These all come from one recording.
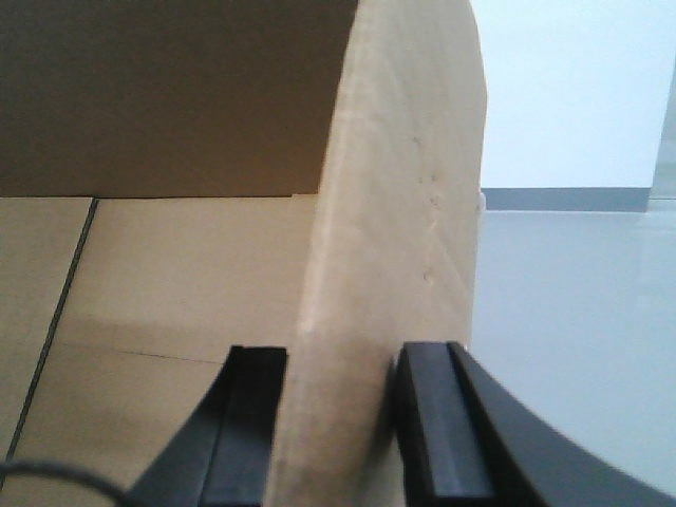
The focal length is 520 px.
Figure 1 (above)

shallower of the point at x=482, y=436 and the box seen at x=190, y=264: the point at x=482, y=436
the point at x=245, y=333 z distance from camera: 35.1 cm
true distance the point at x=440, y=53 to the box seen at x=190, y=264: 27.3 cm
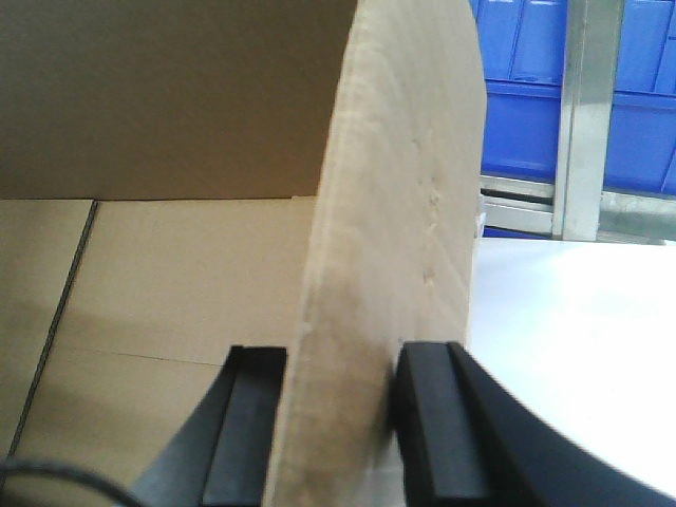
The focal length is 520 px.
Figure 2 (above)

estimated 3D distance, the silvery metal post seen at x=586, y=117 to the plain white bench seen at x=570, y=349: 32.0 cm
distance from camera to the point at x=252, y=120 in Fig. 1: 29.0 cm
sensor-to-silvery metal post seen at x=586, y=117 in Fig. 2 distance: 72.9 cm
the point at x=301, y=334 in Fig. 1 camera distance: 8.6 cm
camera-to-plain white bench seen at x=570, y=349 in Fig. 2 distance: 65.0 cm
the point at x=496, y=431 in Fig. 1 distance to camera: 7.4 cm
